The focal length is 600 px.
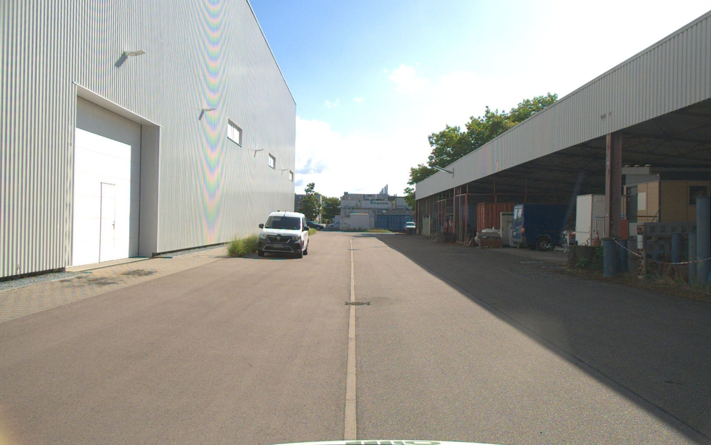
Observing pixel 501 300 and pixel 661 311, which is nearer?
pixel 661 311

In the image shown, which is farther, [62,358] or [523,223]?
[523,223]

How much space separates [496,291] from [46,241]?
32.7 ft

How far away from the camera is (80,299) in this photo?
1061 centimetres

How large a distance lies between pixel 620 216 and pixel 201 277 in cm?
1202

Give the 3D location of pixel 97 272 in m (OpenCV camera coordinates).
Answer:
(-6.80, 1.30, 15.39)

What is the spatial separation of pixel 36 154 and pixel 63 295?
3.59 metres

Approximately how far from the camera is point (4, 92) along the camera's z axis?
11.6 metres

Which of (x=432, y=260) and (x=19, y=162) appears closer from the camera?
(x=19, y=162)

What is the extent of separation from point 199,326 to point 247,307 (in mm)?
1969

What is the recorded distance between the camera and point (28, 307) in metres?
9.53

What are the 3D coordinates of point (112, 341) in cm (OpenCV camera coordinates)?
(-302, 142, 725)

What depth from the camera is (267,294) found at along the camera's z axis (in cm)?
1260

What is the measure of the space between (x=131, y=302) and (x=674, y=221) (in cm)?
1378

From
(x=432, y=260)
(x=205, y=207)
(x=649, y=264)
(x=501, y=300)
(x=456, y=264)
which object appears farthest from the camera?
(x=205, y=207)

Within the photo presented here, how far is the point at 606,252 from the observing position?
1593 cm

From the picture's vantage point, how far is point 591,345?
7371 millimetres

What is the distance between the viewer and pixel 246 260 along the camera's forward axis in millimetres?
21815

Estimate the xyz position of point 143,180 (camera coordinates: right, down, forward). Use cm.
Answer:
(-762, -129, 2093)

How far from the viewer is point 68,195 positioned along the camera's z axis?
46.7 ft

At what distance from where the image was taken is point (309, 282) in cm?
1531

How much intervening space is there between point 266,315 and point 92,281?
215 inches

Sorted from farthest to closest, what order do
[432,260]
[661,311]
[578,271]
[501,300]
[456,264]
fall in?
1. [432,260]
2. [456,264]
3. [578,271]
4. [501,300]
5. [661,311]
